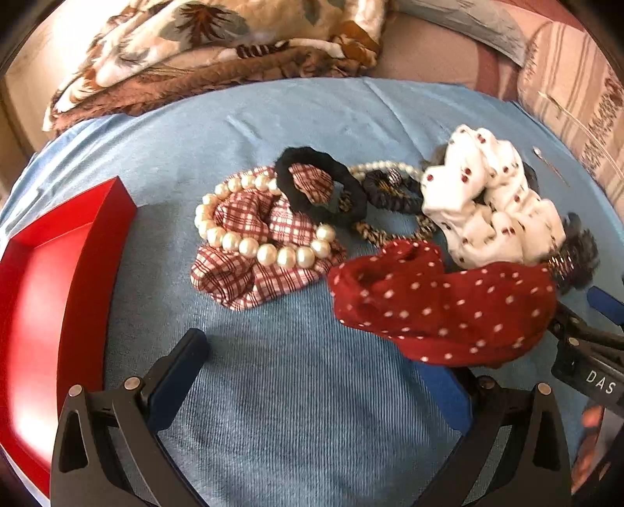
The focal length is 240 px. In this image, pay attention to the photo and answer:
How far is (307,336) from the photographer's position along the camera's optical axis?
4.17 inches

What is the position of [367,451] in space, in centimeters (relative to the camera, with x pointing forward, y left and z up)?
(7.6, -2.4, -8.1)

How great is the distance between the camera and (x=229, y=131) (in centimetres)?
20.4

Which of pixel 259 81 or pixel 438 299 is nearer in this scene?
pixel 438 299

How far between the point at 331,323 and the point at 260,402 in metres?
0.05

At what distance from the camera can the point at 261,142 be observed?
0.19 metres

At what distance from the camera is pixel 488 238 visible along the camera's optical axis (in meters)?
0.09

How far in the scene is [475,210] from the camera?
0.09 meters

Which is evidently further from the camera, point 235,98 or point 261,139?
point 235,98

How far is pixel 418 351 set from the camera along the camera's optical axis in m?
0.07

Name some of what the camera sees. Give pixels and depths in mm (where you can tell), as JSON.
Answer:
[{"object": "floral quilt", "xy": [203, 51]}, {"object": "pearl bracelet", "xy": [249, 245]}, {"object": "red tray", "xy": [42, 296]}, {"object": "white cherry scrunchie", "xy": [487, 206], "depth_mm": 91}, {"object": "red polka-dot scrunchie", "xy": [440, 307], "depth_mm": 62}, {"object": "black scrunchie", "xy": [312, 191], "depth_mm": 120}]

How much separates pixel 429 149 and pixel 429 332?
18.9cm

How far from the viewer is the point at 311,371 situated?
0.319ft

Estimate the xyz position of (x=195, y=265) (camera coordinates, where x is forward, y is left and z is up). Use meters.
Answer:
(0.098, 0.051, -0.002)

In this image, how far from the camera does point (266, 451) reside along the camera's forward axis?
77 millimetres

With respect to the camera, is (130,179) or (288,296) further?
(130,179)

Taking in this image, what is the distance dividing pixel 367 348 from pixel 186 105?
385 millimetres

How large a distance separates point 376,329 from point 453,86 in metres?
0.53
